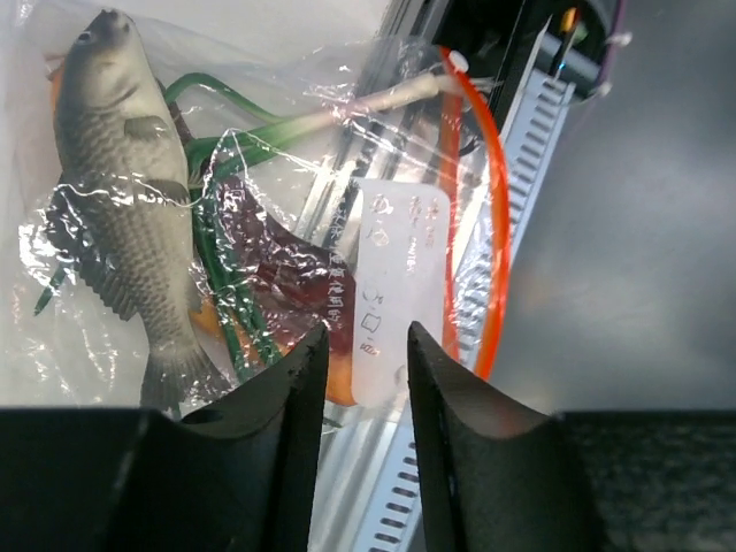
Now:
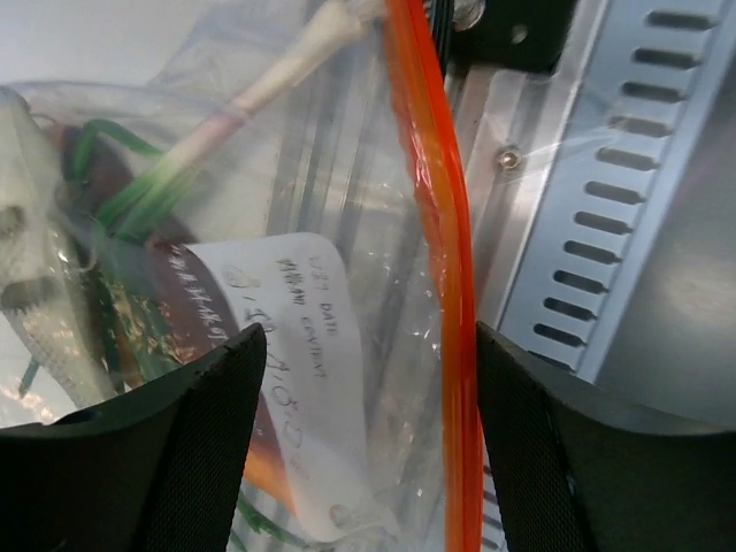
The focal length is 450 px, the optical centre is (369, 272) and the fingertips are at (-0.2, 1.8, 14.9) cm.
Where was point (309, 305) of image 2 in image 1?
[418, 228]
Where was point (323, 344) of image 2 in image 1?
[419, 252]
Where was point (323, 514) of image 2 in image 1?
[385, 379]
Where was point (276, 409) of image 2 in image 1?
[361, 305]
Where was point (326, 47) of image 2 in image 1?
[424, 94]
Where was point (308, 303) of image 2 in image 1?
[418, 226]
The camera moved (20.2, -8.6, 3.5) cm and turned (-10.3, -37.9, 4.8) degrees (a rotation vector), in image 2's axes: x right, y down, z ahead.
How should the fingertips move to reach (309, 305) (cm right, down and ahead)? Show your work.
In image 1: (418, 228)
Lens distortion: small
Corrected for the turn = (418, 228) rotated by (10.3, 37.9, -4.8) degrees = (807, 83)
Shift in x = 807 − 309 = 498 px
Pixels from centre = 807 − 369 = 438 px
Depth = (focal length × move right − pixels from centre × move ahead) ÷ shift = (450 × 20.2 − 438 × 3.5) ÷ 498 = (9090 − 1533) ÷ 498 = 7557 ÷ 498 = 15.2 cm
Right of the camera = (x − centre x) × depth ÷ focal length = (309 − 369) × 15.2 ÷ 450 = -2.0 cm
Down from the camera = (y − centre y) × depth ÷ focal length = (305 − 272) × 15.2 ÷ 450 = 1.1 cm
Offset = (right, down, depth) − fingertips = (-2.0, 1.1, 15.2) − (-0.2, 1.8, 14.9) = (-1.8, -0.7, 0.3) cm
Between the fingers? maybe
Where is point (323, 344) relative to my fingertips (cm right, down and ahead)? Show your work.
In image 1: (419, 252)
Lens distortion: small
Corrected for the turn = (419, 252) rotated by (10.3, 37.9, -4.8) degrees = (809, 119)
Shift in x = 809 − 323 = 486 px
Pixels from centre = 809 − 369 = 440 px
Depth = (focal length × move right − pixels from centre × move ahead) ÷ shift = (450 × 20.2 − 440 × 3.5) ÷ 486 = (9090 − 1540) ÷ 486 = 7550 ÷ 486 = 15.5 cm
Right of the camera = (x − centre x) × depth ÷ focal length = (323 − 369) × 15.5 ÷ 450 = -1.6 cm
Down from the camera = (y − centre y) × depth ÷ focal length = (344 − 272) × 15.5 ÷ 450 = 2.5 cm
Offset = (right, down, depth) − fingertips = (-1.6, 2.5, 15.5) − (-0.2, 1.8, 14.9) = (-1.4, 0.7, 0.6) cm
Between the fingers? yes
